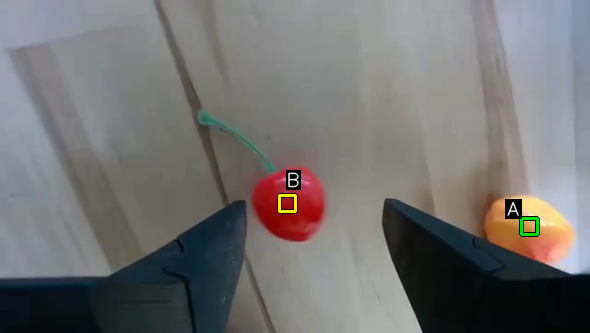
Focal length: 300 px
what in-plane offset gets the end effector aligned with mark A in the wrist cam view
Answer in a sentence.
To aim the arm at mark A, jog it 8.9 centimetres right and 1.2 centimetres down.
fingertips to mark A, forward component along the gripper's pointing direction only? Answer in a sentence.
Along the gripper's pointing direction, mark A lies ahead of the fingertips by 1.3 centimetres.
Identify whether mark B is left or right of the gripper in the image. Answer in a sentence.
Measured against the claw, mark B lies left.
